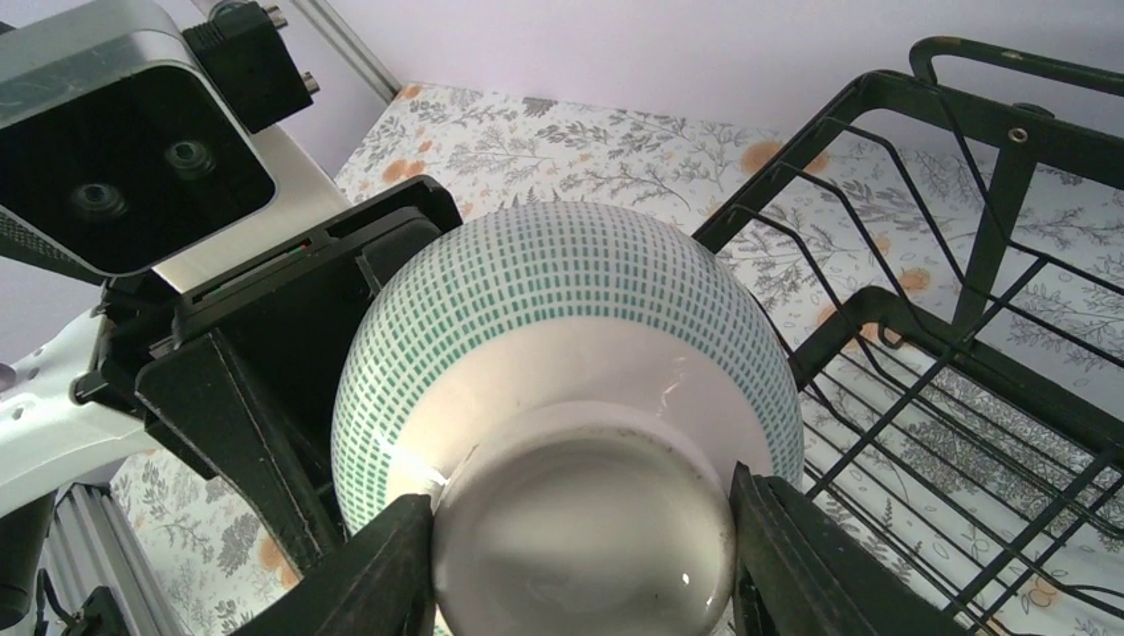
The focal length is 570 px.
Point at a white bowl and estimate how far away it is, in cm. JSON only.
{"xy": [567, 304], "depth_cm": 10.3}
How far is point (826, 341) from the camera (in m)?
0.356
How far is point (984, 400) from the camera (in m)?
0.353
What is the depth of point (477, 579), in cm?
8.7
